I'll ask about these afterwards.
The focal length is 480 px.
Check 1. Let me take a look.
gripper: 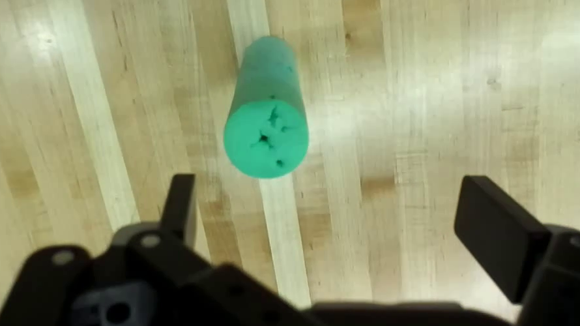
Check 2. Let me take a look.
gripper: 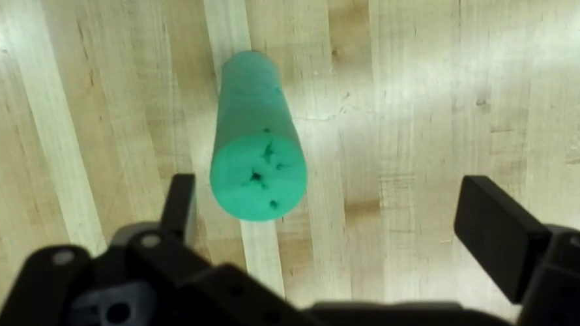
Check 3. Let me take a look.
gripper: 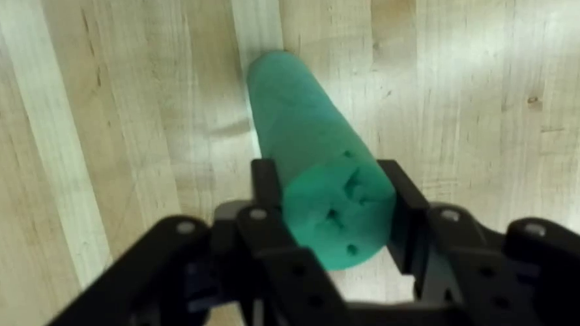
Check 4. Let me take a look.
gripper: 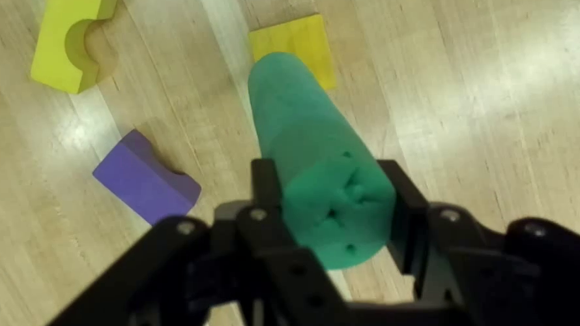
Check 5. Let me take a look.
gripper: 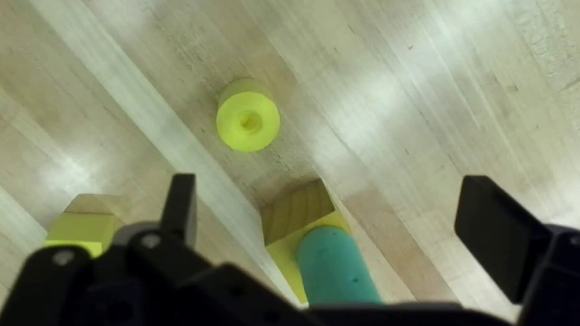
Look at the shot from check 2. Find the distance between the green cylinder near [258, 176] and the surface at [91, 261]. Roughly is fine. 89mm
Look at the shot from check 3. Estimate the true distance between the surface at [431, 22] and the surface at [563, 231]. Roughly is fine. 192mm
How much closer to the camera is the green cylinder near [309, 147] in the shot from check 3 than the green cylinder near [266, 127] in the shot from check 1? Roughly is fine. 56mm
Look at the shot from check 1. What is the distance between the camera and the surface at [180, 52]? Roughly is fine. 348mm
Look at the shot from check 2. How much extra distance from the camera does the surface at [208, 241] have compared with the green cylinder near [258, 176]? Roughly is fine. 187mm
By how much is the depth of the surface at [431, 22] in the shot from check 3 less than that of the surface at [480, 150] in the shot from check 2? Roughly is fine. 70mm
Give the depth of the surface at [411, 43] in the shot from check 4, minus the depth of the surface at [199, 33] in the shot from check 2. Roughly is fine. 55mm
